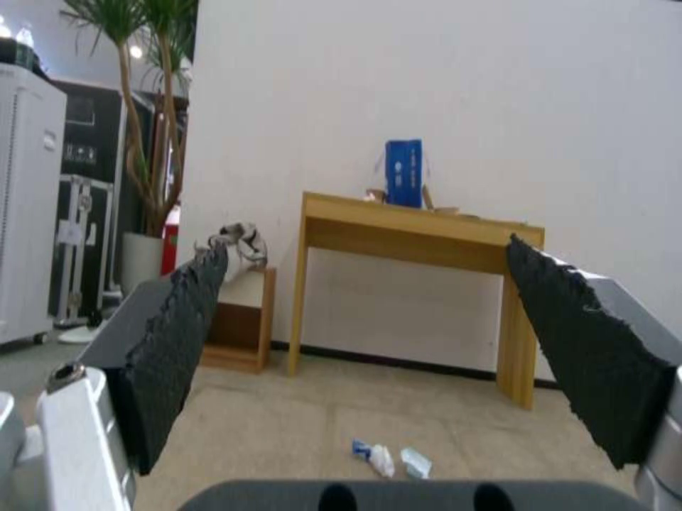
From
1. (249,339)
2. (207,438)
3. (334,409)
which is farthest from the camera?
(249,339)

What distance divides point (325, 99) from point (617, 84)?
200.2 cm

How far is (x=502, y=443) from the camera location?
1474mm

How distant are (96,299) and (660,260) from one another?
376.8 centimetres

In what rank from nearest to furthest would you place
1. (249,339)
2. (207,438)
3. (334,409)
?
(207,438) < (334,409) < (249,339)

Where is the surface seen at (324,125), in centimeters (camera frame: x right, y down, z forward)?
(-12.2, -67.6, 238.1)

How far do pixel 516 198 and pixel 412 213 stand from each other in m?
0.896

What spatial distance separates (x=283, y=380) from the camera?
72.45 inches

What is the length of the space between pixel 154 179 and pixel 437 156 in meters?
2.298

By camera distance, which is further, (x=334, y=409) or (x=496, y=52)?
(x=496, y=52)

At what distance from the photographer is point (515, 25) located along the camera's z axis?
236.4 cm

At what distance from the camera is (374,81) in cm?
237.6

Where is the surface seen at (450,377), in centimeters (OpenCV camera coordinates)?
(71.6, 60.0, 227.5)

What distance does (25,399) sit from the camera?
1.260 m

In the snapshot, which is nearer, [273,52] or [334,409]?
[334,409]

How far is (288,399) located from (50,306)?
5.088ft

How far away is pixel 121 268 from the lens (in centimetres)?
256.5

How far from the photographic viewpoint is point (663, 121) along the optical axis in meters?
2.346

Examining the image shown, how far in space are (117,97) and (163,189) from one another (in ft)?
1.983

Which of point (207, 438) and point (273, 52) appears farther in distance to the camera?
point (273, 52)

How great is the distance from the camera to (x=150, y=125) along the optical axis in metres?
2.989

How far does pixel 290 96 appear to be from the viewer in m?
2.386

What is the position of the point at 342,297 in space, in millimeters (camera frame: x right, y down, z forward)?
(5, 213, 2365)
